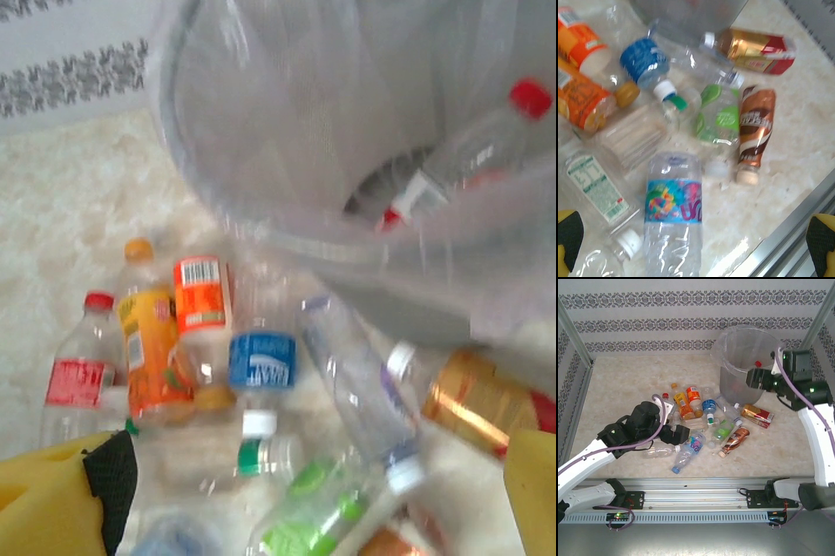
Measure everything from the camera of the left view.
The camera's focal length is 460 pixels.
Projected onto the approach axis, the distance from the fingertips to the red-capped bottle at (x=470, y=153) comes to 31.8 centimetres.
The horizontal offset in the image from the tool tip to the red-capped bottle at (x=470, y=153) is 12.7 centimetres right.
